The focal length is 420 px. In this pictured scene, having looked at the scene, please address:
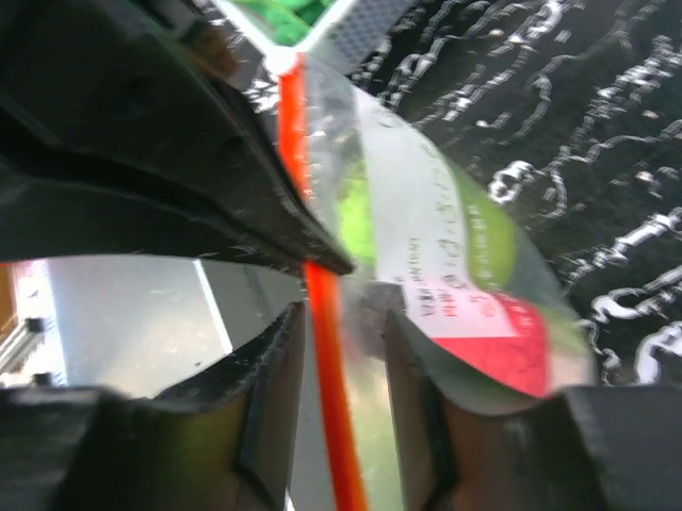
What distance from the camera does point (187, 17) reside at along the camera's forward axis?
102 millimetres

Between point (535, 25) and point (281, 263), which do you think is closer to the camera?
point (281, 263)

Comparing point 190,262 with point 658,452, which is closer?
point 658,452

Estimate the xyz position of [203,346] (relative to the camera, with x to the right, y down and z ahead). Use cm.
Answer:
(-17.5, 10.7, 51.3)

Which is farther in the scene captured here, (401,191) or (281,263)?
(401,191)

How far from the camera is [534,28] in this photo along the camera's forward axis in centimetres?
36.9

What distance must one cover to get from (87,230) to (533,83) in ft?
1.254

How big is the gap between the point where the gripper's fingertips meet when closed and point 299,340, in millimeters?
18

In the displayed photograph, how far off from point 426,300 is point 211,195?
0.104 meters

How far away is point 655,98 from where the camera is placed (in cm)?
31.3

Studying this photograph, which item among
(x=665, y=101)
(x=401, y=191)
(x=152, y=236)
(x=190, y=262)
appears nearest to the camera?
(x=152, y=236)

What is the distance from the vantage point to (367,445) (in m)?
0.136

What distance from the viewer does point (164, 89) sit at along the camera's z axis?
2.80 inches

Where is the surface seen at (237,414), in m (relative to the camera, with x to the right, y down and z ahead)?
(-0.016, 0.023, 0.063)

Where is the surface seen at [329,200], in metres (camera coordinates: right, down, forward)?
(-0.006, -0.025, 0.173)

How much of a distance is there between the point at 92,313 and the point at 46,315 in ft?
0.496

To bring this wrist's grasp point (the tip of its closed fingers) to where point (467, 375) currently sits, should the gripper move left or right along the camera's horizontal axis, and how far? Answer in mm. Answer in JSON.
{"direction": "right", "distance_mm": 27}

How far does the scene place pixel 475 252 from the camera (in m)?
0.203

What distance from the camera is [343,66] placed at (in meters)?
0.436

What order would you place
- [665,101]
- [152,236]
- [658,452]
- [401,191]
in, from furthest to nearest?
1. [665,101]
2. [401,191]
3. [152,236]
4. [658,452]

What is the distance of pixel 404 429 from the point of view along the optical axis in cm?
10.0

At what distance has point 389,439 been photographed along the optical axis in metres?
0.143

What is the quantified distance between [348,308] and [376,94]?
0.353 meters

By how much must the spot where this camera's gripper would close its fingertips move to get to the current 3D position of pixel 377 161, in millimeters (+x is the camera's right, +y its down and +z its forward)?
(17, -64, 40)

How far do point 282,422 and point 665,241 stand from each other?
0.316m

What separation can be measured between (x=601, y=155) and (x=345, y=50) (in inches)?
10.07

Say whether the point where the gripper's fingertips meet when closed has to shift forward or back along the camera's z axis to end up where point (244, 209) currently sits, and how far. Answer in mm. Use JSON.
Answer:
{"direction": "back", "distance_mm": 37}
